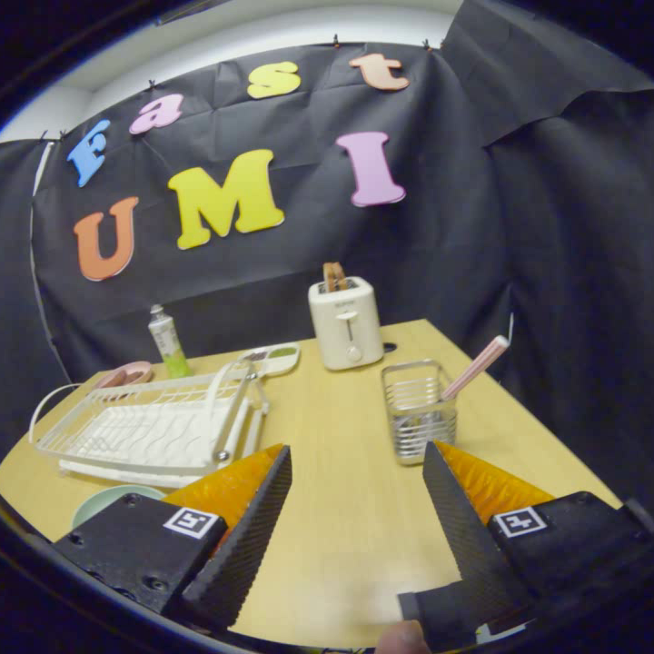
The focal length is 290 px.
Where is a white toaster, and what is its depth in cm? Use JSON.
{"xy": [347, 328], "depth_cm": 52.4}
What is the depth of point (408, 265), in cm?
83.8
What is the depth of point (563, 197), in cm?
50.7
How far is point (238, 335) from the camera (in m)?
0.832
